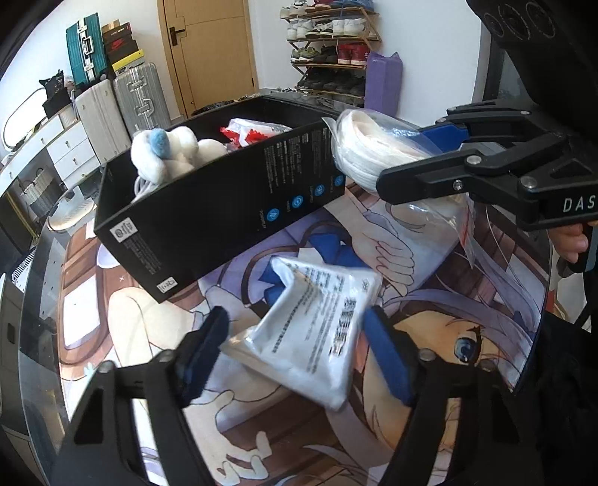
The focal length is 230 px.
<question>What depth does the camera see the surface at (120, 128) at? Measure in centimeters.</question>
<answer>Looks like 112.6 centimetres.</answer>
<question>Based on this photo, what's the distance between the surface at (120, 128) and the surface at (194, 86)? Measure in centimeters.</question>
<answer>My estimate is 95.5 centimetres.</answer>
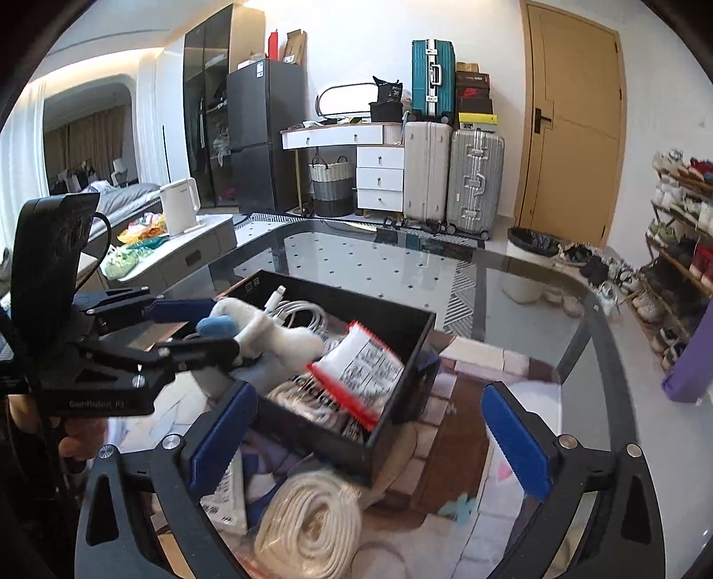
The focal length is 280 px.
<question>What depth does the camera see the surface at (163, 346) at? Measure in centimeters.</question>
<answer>Looks like 12.1 centimetres.</answer>
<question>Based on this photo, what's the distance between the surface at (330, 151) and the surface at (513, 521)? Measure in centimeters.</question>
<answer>My estimate is 250.6 centimetres.</answer>
